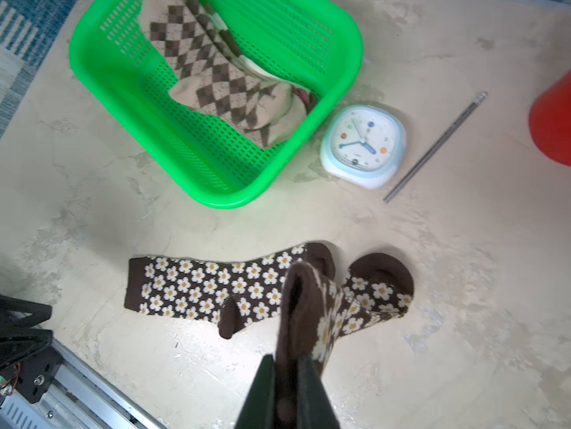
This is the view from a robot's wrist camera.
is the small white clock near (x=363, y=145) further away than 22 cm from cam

yes

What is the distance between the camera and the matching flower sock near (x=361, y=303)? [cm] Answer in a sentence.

The matching flower sock near (x=361, y=303) has a depth from the camera of 32.0 cm.

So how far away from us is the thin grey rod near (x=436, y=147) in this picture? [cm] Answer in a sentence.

Seen from the camera, the thin grey rod near (x=436, y=147) lies at a depth of 35.9 cm.

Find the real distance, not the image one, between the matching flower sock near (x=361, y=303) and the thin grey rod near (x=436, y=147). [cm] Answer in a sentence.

The Euclidean distance from the matching flower sock near (x=361, y=303) to the thin grey rod near (x=436, y=147) measures 21.8 cm.

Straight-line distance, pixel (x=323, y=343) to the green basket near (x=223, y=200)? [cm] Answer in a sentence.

Pixel (x=323, y=343) and the green basket near (x=223, y=200) are 21.4 cm apart.

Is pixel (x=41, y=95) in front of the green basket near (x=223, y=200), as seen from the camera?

no

